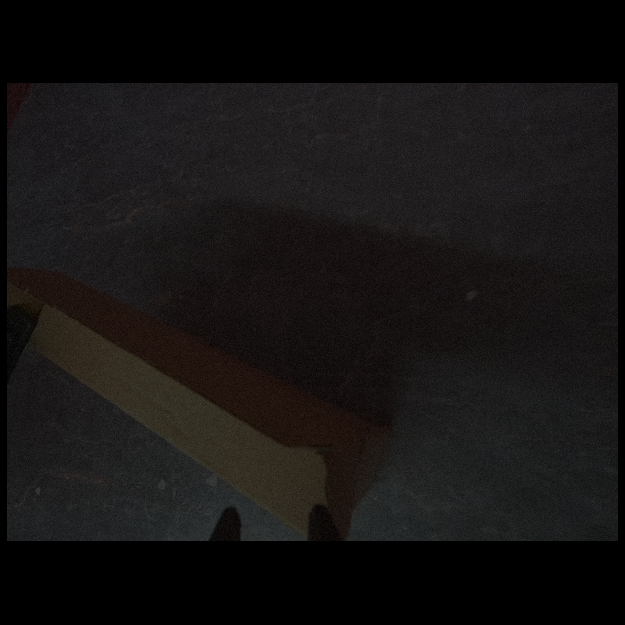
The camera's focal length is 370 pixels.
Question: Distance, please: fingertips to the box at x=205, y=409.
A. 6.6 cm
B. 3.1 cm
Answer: A

